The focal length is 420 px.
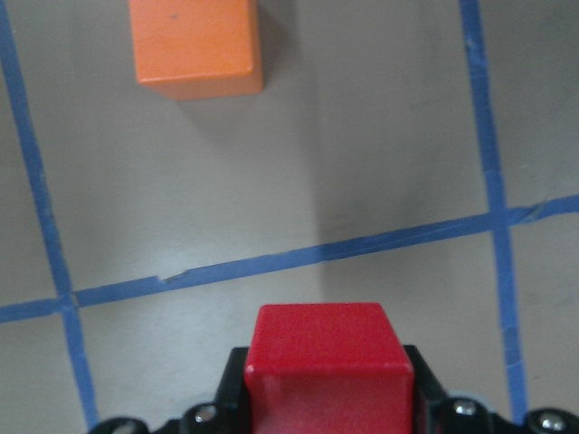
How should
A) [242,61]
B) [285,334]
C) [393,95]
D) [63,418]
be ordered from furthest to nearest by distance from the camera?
[63,418], [393,95], [242,61], [285,334]

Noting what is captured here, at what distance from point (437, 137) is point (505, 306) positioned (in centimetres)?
10.1

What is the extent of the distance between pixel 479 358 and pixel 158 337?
18.2cm

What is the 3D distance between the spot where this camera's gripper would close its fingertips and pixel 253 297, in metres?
0.084

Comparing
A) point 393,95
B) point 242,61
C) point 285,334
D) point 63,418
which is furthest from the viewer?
point 63,418

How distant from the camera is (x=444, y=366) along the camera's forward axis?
238 millimetres

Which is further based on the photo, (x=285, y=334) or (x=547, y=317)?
(x=547, y=317)

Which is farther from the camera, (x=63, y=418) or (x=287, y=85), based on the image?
(x=63, y=418)

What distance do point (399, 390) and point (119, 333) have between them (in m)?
0.173

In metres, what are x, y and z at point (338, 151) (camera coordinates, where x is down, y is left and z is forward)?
(-0.035, -0.025, 0.225)

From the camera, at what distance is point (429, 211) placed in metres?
0.228

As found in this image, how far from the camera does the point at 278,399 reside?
0.129 metres

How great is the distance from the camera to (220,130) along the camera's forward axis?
225 mm

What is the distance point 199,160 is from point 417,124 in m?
0.118

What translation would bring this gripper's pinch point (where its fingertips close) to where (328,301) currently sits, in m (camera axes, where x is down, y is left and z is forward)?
(-0.010, -0.009, 0.075)

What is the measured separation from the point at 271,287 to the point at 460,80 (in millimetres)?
149

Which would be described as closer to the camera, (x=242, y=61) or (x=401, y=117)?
(x=242, y=61)

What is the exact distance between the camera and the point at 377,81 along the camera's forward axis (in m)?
0.220

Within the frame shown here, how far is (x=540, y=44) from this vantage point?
216 mm

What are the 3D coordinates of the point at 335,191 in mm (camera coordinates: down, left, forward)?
(-14, -24, 228)

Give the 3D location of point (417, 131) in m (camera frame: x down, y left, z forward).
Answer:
(-0.045, -0.067, 0.223)

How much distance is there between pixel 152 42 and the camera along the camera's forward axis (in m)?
0.173

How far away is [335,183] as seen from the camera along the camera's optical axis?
227mm

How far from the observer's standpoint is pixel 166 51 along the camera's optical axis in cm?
17.3

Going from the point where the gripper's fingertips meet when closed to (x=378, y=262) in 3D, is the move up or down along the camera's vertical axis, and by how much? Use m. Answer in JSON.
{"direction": "up", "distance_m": 0.032}

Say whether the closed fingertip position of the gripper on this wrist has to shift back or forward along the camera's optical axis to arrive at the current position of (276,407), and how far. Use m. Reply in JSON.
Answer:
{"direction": "back", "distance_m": 0.031}

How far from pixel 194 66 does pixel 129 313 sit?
144mm
